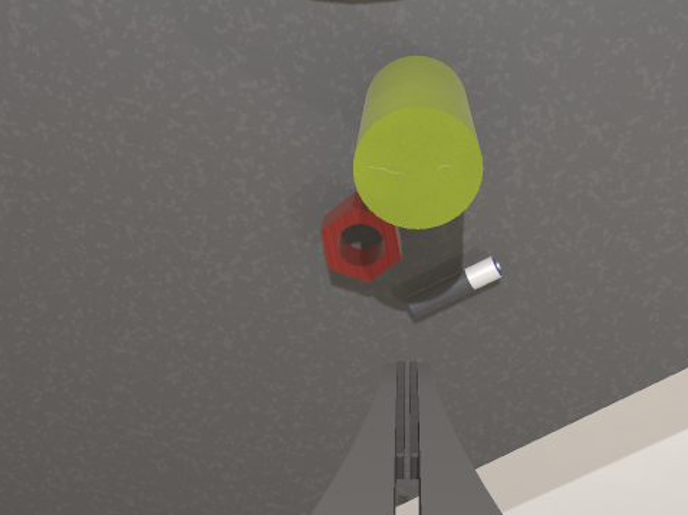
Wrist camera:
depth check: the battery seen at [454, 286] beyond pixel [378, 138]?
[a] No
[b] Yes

[b]

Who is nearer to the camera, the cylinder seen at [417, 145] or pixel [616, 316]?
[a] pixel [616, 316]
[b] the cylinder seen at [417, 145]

[b]

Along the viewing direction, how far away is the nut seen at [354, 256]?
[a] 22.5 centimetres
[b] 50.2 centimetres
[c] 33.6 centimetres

[c]

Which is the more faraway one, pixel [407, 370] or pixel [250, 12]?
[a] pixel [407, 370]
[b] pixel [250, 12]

[a]

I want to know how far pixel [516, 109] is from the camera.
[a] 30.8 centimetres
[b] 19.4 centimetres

[a]

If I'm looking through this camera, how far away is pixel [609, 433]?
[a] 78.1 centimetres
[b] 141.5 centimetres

[b]

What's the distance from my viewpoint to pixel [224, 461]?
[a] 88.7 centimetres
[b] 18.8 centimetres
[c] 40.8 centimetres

[c]

